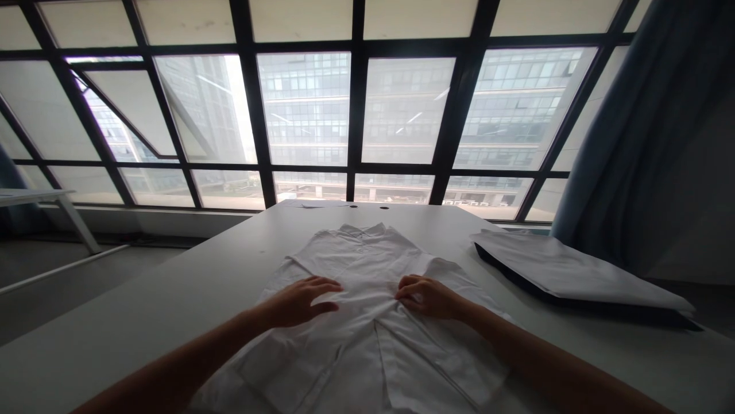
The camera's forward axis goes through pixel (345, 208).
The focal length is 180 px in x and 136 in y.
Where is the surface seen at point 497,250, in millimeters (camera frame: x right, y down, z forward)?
(459, 167, 555)

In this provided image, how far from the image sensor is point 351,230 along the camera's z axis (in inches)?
29.50

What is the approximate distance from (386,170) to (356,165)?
314 millimetres

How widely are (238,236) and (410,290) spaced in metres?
0.69

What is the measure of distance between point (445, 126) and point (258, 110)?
156.4cm

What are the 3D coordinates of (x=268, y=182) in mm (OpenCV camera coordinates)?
(-794, -365, 1883)

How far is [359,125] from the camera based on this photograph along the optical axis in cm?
150.3

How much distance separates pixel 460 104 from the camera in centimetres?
145.6

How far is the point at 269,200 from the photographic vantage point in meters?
1.99

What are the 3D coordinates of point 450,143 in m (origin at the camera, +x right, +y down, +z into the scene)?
(0.879, -0.730, 1.543)

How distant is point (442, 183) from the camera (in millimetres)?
1727

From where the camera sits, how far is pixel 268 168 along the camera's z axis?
1.80 meters

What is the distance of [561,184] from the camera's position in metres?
2.44

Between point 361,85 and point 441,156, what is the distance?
3.168 feet

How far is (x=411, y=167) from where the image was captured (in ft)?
5.72

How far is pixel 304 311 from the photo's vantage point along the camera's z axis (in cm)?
30.0

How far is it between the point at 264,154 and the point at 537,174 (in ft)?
8.57
